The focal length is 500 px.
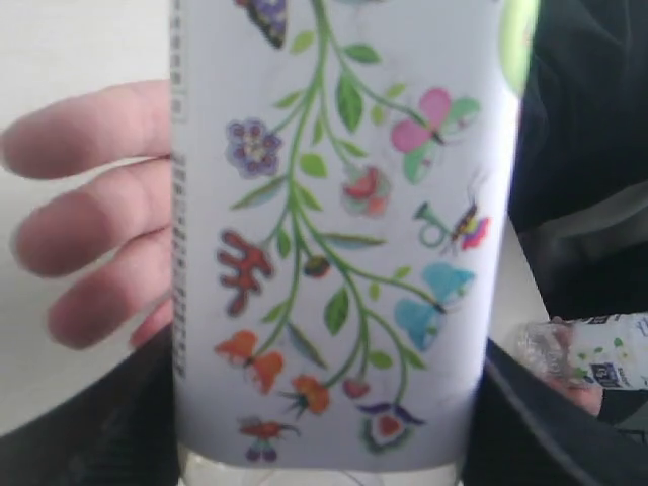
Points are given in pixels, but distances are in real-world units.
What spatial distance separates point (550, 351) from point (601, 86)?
0.750 feet

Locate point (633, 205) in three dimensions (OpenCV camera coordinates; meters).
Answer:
(0.330, -0.016, 0.534)

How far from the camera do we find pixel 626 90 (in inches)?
16.20

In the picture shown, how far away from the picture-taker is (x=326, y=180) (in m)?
0.069

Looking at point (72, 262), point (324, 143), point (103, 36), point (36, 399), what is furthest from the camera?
point (103, 36)

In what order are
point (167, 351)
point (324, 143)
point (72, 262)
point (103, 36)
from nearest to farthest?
1. point (324, 143)
2. point (167, 351)
3. point (72, 262)
4. point (103, 36)

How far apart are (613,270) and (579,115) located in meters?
0.254

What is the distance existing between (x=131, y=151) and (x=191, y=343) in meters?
0.074

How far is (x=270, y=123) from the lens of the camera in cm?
6.8

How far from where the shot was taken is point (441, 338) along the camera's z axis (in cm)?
7.8

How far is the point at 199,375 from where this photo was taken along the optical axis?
7.9 centimetres

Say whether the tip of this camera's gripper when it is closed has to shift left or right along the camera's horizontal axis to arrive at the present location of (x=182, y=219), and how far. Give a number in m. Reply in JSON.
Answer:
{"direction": "left", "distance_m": 0.023}

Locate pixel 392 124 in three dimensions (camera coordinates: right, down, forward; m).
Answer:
(0.010, -0.013, 0.068)

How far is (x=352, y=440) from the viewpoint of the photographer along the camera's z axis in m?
0.080

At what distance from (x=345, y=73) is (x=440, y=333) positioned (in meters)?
0.042

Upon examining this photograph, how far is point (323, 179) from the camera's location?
0.228 feet

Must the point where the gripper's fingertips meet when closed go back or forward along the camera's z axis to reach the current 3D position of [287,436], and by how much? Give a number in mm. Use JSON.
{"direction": "back", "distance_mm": 40}

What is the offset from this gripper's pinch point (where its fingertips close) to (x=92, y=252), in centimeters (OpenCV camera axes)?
(-5.8, -2.4, 0.3)

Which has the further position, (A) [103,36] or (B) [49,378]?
(A) [103,36]

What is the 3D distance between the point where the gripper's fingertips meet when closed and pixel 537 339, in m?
0.405

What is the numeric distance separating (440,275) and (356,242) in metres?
0.014

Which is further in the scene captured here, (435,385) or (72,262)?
(72,262)

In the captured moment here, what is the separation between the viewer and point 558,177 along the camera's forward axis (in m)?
0.489

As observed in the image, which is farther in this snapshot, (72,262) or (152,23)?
(152,23)

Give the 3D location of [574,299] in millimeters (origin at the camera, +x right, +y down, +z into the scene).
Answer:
(321, 100, 639)

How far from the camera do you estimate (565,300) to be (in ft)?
2.135
